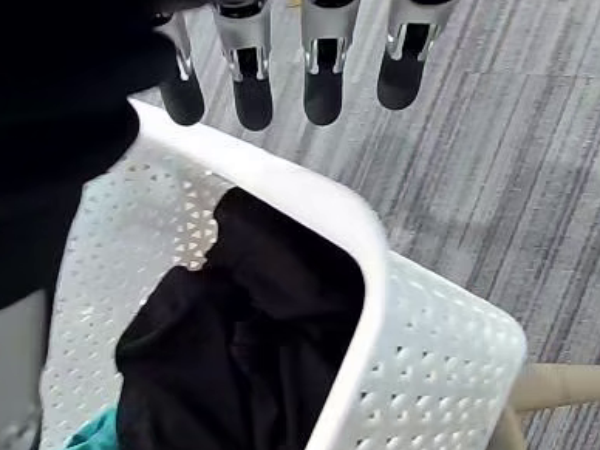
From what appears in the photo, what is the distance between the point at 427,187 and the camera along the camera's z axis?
1.681ft

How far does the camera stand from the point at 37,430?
7.8cm

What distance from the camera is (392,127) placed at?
0.556 meters

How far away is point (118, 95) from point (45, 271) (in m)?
0.025

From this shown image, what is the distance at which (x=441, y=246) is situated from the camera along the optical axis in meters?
0.492

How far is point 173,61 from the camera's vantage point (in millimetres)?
62

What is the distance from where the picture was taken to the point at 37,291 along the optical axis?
2.44 inches

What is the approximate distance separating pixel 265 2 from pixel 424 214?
40.2 cm

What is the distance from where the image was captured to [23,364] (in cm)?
6.7

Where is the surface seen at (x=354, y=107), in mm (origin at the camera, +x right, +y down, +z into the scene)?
(66, -144, 599)

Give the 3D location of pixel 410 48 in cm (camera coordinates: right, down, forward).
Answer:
(3.2, -5.2, 14.5)

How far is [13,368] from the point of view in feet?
0.215

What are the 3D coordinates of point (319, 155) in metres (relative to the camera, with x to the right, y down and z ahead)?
(0.024, -0.090, 0.629)

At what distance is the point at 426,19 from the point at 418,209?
15.69 inches

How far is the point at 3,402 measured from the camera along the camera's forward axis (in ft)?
0.222
